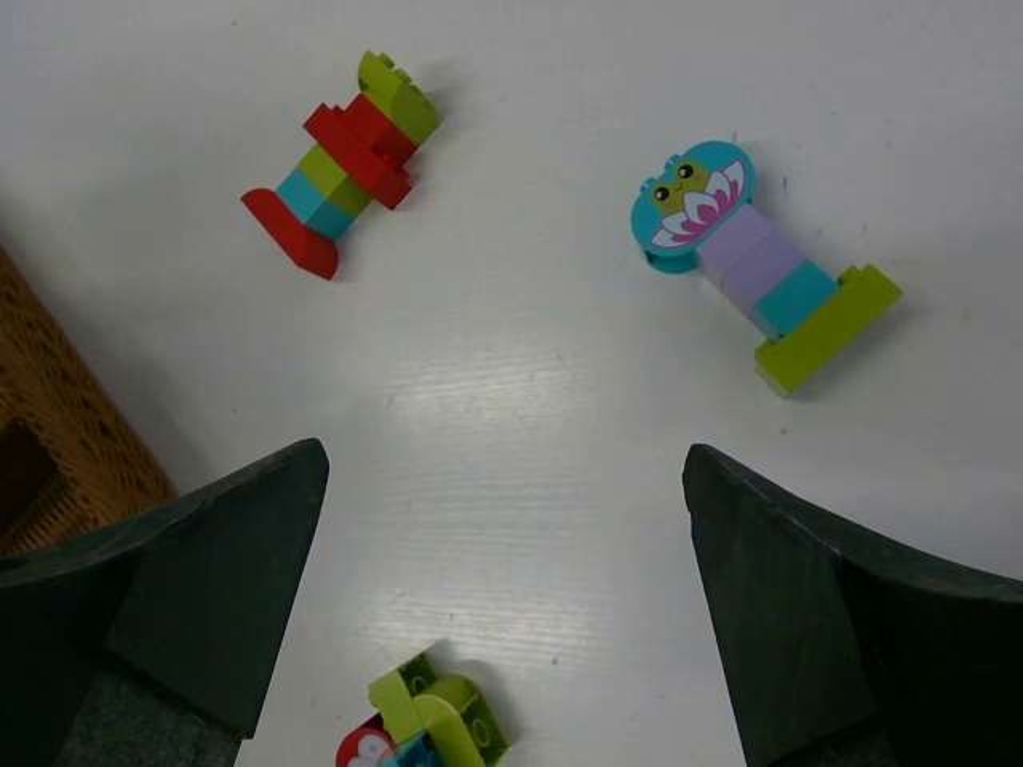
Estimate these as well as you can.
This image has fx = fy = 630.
Prompt: Scanned at equal distance, which of the teal-blue brick seen at (x=784, y=310) or the teal-blue lego seen at (x=705, y=184) would fill fewer pixels of a time-of-flight sensor's image?
Response: The teal-blue brick.

Prompt: If the teal-blue brick seen at (x=784, y=310) were packed so it is in the same image column as the lime-green brick seen at (x=336, y=184), would that mean pushing it right?
Response: No.

Prompt: Which one would leave less free room on a small plate if set down on it, the teal-blue lego seen at (x=705, y=184) or the teal-blue brick seen at (x=784, y=310)?
Response: The teal-blue lego.

Prompt: To move the teal-blue brick seen at (x=784, y=310) off the picture by the shortest route, should it be slid left or right?
Response: Right.

Prompt: If you subtract the horizontal image position of the lime-green brick seen at (x=336, y=184) from that of the teal-blue lego seen at (x=705, y=184), measured from the left edge, is the result positive?
Response: Yes.

